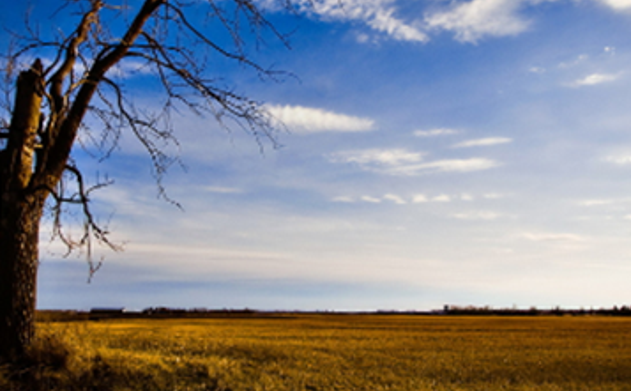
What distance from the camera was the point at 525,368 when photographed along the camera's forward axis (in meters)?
16.5

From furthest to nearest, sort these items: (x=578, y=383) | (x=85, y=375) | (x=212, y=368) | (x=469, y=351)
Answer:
1. (x=469, y=351)
2. (x=578, y=383)
3. (x=212, y=368)
4. (x=85, y=375)

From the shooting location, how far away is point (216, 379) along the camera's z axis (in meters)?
10.4

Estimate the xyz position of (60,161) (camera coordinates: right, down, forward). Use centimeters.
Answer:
(-516, -69, 988)

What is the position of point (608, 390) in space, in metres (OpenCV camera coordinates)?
(7.69, 5.07, 12.96)

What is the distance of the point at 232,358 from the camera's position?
1494cm

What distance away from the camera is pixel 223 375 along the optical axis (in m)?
10.9

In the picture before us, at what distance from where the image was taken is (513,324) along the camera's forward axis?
51468mm

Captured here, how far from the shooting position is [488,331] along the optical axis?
3895 cm

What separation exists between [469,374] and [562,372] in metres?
3.50

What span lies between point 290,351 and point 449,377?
6.75 metres

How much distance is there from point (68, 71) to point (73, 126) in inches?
46.4

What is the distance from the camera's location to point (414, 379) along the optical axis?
1346 centimetres

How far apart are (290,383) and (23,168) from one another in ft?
24.2

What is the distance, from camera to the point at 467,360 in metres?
18.7

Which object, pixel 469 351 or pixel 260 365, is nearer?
pixel 260 365

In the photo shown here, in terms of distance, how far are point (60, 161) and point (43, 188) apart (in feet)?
2.20

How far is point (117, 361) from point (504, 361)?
1406 centimetres

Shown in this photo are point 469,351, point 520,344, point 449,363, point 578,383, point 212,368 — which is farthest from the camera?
point 520,344

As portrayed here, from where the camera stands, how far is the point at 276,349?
19.1 meters

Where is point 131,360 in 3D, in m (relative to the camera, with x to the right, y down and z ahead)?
(-3.90, 3.48, 10.56)

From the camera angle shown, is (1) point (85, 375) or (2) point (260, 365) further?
(2) point (260, 365)

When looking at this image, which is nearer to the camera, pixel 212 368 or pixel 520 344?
pixel 212 368
